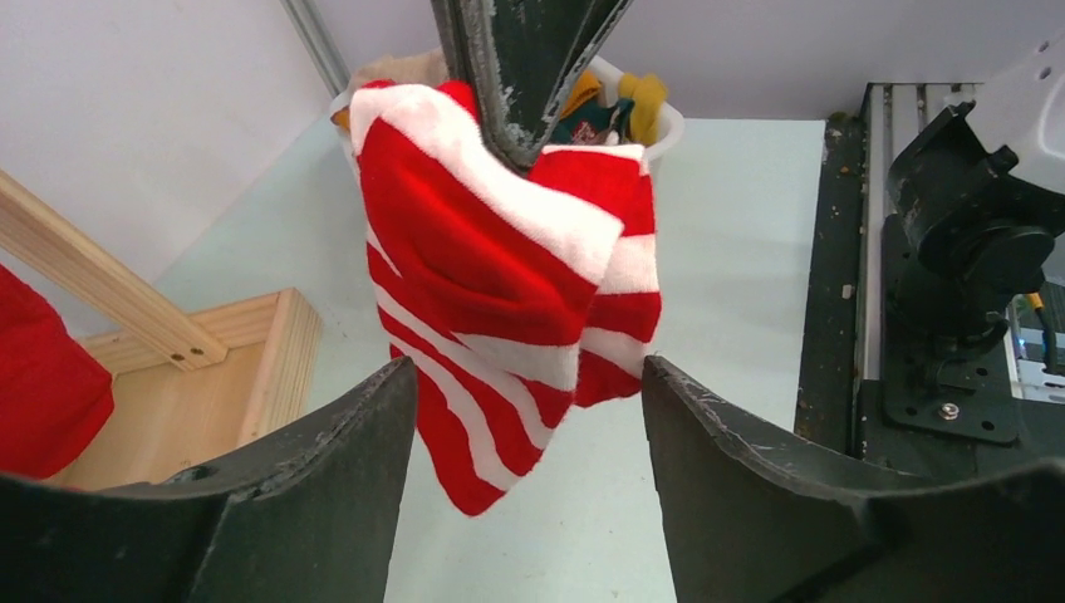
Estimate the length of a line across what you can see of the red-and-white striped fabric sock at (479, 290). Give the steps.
Actual size ≈ 7.7 cm
Opposite edges: (378, 304), (654, 267)
Apparent size = sqrt((654 - 378)^2 + (304 - 267)^2) = 278 px
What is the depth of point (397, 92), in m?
0.119
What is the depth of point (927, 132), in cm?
32.2
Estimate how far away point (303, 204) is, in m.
0.683
